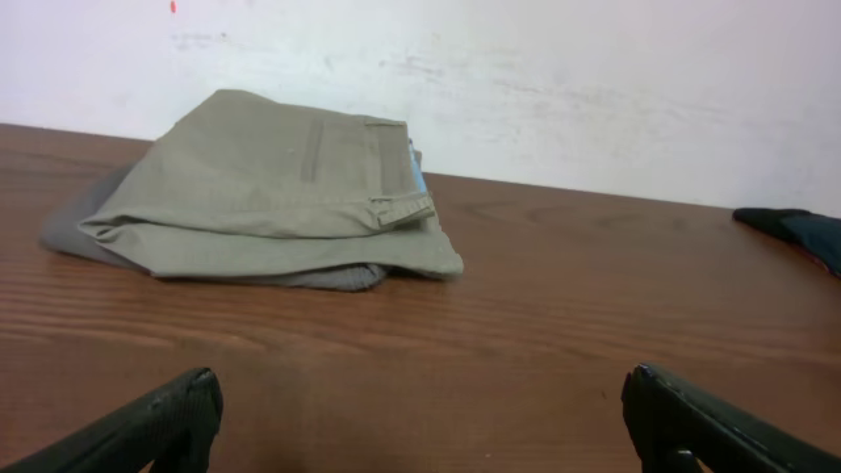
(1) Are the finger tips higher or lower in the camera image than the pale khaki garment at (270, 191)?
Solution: lower
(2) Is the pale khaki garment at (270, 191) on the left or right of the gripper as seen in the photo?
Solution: left
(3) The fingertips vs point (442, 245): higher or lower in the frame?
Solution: lower
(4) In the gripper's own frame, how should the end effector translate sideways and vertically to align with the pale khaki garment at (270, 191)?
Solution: left by 5.4 inches and down by 2.3 inches
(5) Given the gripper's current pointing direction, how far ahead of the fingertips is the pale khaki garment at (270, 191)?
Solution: 11.4 inches
